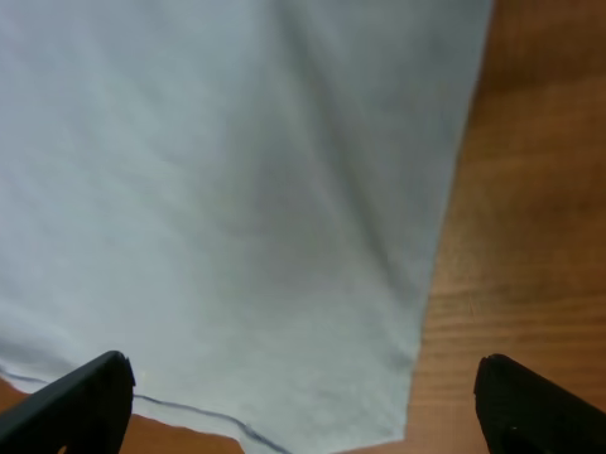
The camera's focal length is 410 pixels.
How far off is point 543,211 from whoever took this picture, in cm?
13.9
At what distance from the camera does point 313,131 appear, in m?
0.140
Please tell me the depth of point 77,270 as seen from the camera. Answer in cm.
19.9
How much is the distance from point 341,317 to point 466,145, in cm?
9.0
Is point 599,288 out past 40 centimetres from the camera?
no
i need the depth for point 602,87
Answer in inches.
4.6
